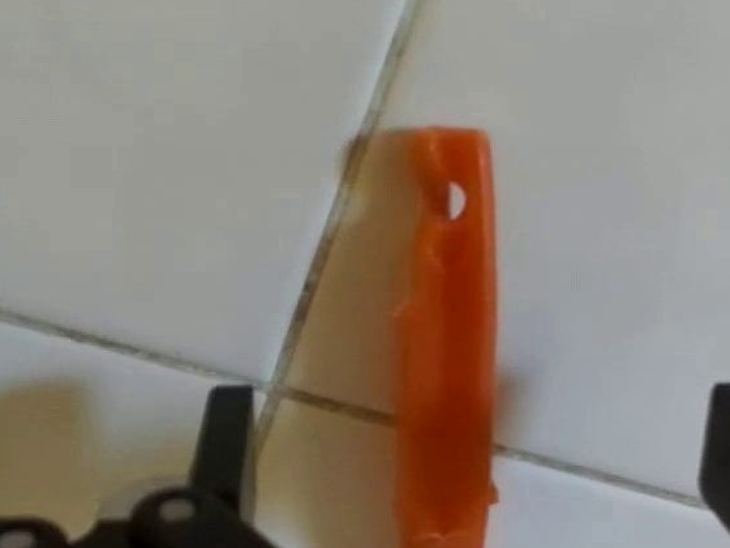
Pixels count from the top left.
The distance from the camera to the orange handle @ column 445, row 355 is 17 centimetres.
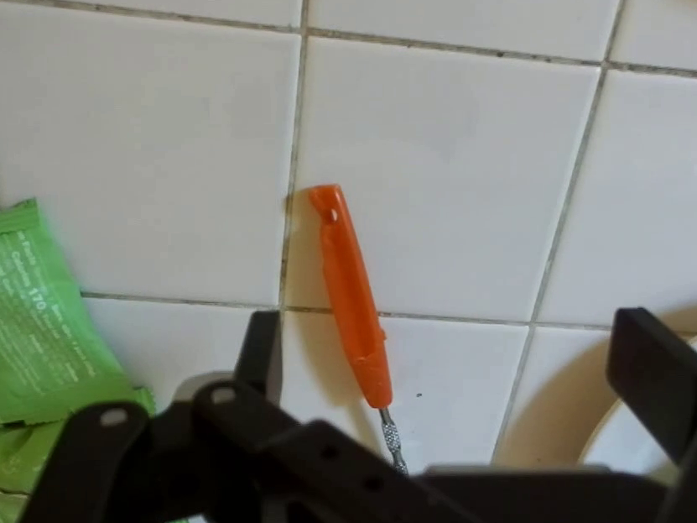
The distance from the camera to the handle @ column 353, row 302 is 25 centimetres.
